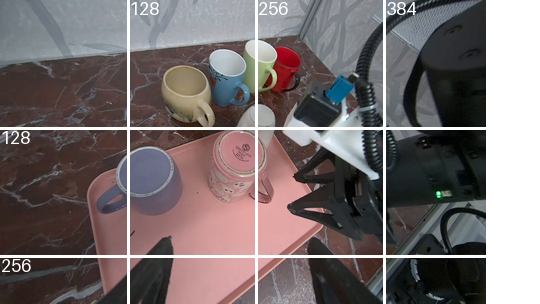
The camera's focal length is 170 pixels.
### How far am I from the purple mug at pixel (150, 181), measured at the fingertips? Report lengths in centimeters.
19.4

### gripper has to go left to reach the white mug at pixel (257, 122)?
no

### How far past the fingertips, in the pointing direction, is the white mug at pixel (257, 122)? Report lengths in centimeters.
23.8

